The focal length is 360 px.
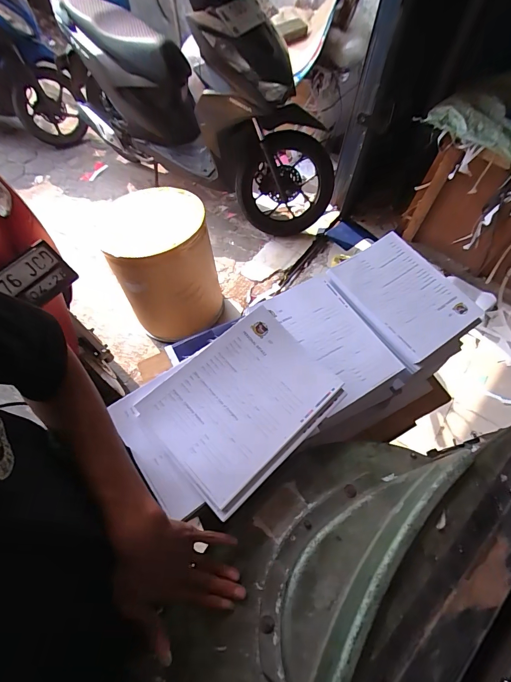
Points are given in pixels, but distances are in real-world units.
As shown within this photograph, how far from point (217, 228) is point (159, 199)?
22.31 inches

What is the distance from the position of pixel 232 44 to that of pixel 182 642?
180.7 centimetres

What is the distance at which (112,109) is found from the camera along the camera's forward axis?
2.191m

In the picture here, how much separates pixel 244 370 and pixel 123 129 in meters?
2.069

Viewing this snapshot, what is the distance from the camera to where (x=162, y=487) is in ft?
1.521

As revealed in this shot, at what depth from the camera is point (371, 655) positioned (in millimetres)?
361

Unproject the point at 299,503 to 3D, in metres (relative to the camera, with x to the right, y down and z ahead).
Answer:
(0.062, 0.228, 0.498)

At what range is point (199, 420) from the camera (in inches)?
19.53

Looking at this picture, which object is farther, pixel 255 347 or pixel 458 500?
pixel 255 347

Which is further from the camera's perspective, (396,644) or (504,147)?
(504,147)

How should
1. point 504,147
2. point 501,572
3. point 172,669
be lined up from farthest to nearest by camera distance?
point 504,147, point 172,669, point 501,572

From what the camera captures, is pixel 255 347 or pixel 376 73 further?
pixel 376 73

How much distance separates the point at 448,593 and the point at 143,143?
227.9 centimetres

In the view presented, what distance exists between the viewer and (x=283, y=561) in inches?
18.05

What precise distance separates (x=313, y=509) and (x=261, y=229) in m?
1.781

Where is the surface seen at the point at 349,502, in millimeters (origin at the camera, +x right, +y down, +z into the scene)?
(131, 225, 494)

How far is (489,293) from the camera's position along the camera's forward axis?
1787 mm

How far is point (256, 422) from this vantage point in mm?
499

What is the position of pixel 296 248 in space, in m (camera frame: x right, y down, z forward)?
(0.223, -0.509, 1.950)

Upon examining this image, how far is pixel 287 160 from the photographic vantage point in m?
2.240

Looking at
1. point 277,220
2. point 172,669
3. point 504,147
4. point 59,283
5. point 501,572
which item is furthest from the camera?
point 277,220

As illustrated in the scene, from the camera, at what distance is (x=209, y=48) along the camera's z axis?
140.8 cm

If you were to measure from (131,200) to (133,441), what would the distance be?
148.1cm
